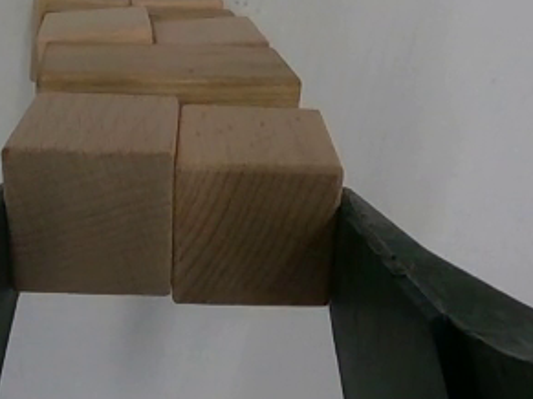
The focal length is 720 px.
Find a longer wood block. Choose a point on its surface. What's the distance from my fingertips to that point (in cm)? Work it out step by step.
Where the fingertips would meet: at (173, 200), depth ≈ 14.9 cm
Longer wood block: at (195, 74), depth ≈ 16.7 cm
Ahead = object depth - fingertip depth = 16.7 - 14.9 = 1.8 cm
Right of the fingertips ≈ 0.4 cm
Down from the fingertips ≈ -2.7 cm
Total distance = √(ahead² + right² + down²) = √(1.8² + 0.4² + (-2.7)²) = 3.3 cm
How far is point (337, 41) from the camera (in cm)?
28.6
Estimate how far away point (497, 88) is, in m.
0.302
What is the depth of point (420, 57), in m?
0.293
